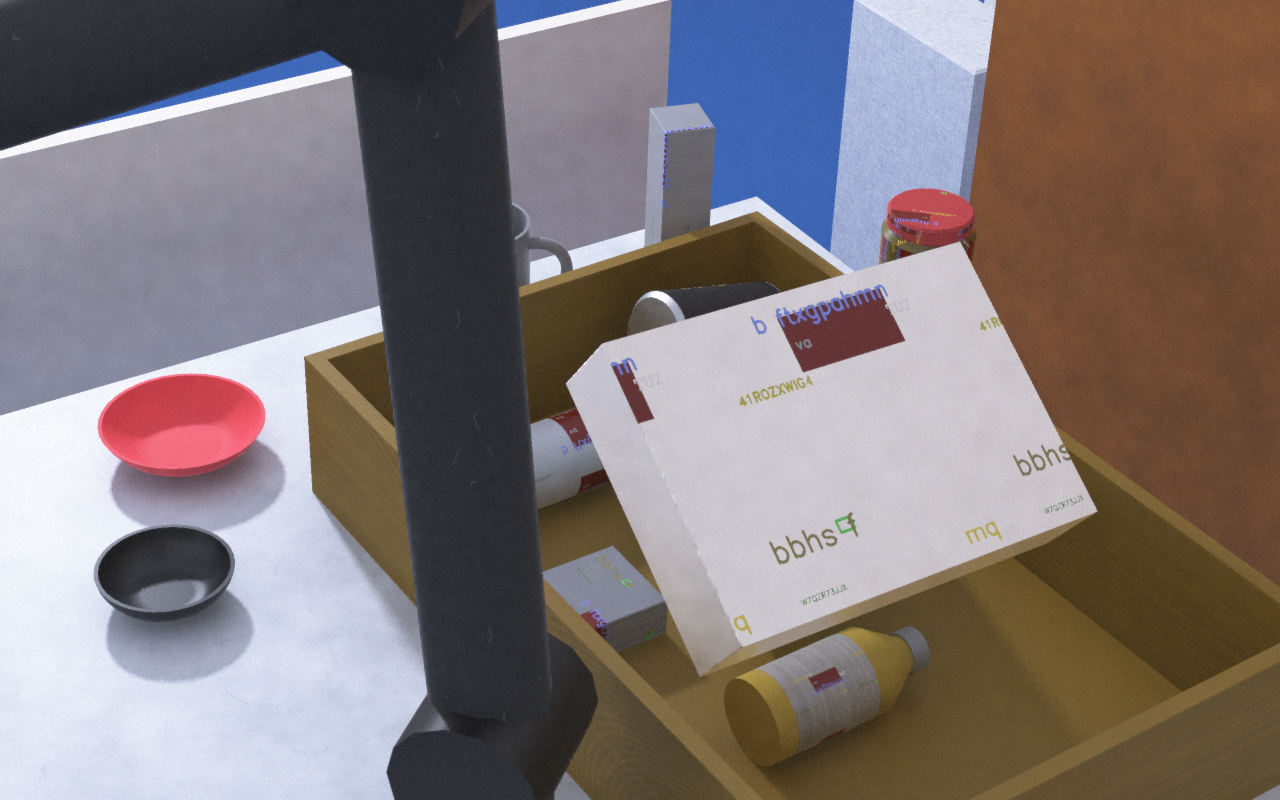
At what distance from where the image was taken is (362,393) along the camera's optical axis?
1633 mm

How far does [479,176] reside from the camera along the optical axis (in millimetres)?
1029

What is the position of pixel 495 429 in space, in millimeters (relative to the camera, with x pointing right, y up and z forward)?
(-70, -14, 1102)

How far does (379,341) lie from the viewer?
63.76 inches

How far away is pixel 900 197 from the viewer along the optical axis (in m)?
1.757

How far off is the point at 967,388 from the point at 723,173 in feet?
7.356

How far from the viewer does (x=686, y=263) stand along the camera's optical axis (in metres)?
1.758

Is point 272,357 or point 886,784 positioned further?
point 272,357

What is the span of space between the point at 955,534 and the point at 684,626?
186mm

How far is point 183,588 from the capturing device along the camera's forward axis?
1567 mm

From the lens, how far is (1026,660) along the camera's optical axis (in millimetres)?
1535

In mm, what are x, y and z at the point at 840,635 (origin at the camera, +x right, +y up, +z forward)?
(130, -152, 1463)

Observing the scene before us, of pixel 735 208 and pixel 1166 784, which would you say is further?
pixel 735 208

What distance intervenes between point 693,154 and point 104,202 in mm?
507

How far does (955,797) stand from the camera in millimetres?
1425

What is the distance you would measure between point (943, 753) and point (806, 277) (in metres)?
0.434

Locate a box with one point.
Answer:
[611, 597]
